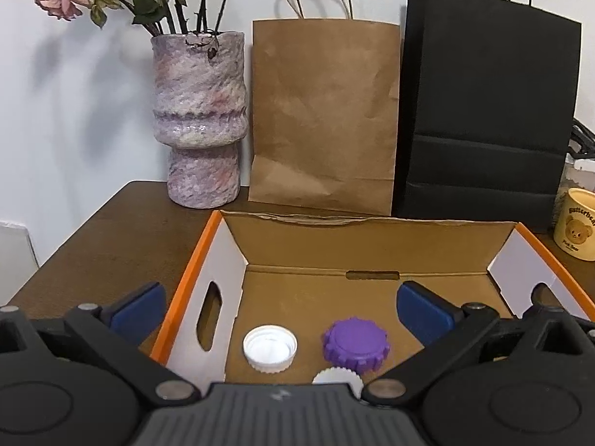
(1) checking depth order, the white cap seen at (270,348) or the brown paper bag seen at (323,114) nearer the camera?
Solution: The white cap.
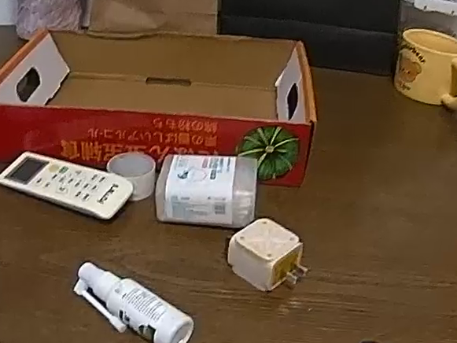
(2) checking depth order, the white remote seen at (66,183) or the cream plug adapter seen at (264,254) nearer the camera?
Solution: The cream plug adapter.
